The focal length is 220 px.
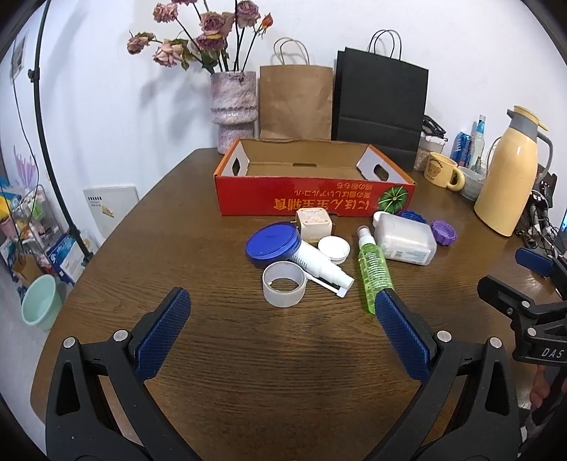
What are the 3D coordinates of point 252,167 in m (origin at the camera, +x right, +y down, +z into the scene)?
(-0.068, -0.133, 0.495)

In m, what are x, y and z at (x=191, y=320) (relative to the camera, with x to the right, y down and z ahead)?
(-0.092, 0.096, 0.193)

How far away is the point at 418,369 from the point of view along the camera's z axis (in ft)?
0.178

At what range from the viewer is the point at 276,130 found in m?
0.576

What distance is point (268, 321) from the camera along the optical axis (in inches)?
7.83

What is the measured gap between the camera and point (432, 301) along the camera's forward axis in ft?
0.687

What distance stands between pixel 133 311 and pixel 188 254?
10.8cm

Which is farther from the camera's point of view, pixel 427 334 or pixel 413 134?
pixel 413 134

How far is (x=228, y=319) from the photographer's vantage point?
0.198m

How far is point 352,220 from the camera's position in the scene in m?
0.339

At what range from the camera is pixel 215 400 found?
0.130 meters

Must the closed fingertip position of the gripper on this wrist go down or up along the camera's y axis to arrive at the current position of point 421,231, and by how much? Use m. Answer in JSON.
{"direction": "up", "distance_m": 0.026}

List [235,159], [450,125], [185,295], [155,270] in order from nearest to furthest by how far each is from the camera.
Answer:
[185,295], [155,270], [235,159], [450,125]

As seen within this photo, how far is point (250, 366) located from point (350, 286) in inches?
5.49

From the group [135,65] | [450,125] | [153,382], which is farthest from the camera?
[450,125]

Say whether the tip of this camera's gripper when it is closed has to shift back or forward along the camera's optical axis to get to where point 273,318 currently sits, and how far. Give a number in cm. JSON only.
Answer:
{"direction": "forward", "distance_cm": 7.1}

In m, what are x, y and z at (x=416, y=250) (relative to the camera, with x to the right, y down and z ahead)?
(0.173, 0.032, 0.242)

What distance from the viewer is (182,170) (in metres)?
0.501

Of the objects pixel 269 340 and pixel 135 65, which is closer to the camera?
pixel 269 340

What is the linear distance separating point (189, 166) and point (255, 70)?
339mm

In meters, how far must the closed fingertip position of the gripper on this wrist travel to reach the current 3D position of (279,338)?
0.089

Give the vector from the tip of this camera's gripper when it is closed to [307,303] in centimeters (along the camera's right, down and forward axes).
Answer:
(2.7, 4.7, 8.8)

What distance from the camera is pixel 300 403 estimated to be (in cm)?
13.3

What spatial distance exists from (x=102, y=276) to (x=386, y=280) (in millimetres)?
358

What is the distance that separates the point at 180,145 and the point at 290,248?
0.633 m

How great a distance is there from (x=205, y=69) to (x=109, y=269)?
60.6cm

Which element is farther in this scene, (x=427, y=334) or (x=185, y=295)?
(x=185, y=295)
